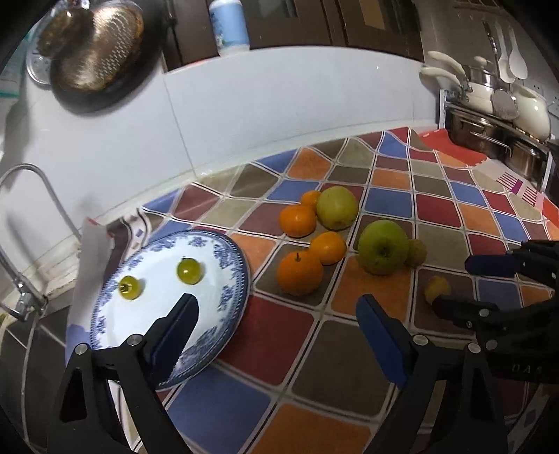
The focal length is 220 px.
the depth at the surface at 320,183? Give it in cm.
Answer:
34.6 cm.
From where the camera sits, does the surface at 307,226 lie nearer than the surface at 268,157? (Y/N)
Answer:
Y.
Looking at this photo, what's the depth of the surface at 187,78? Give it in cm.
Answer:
25.5 cm.
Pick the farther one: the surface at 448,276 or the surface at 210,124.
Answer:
The surface at 210,124.
